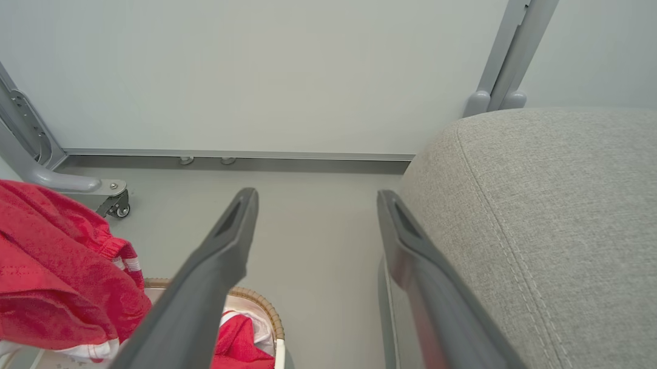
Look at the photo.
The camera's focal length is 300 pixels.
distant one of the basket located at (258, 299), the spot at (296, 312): spot at (296, 312)
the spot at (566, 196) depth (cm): 22.9
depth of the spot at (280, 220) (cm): 64.4
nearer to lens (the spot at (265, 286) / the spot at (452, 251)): spot at (452, 251)
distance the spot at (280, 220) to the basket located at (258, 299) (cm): 28.5
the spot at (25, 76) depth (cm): 54.7
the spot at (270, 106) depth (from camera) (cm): 60.9
